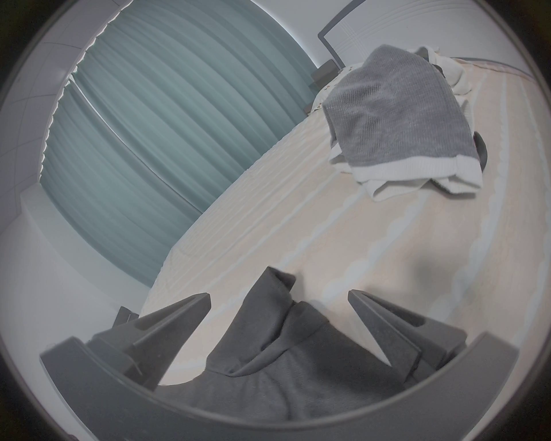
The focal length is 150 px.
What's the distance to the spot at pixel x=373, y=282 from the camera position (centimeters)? 10.9 centimeters.
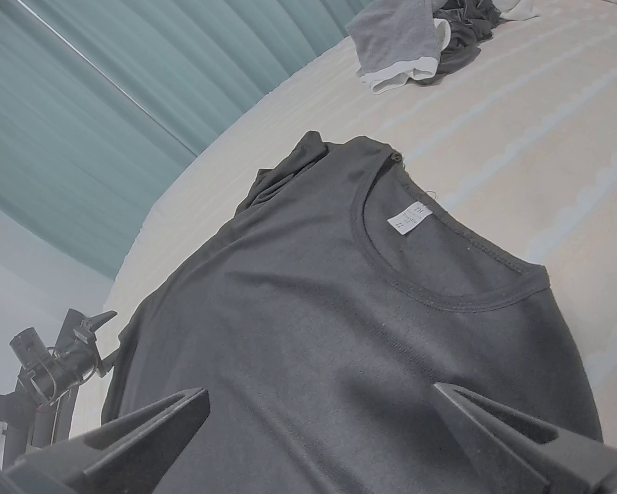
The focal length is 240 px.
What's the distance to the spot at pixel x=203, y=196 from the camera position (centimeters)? 62.5 centimeters.
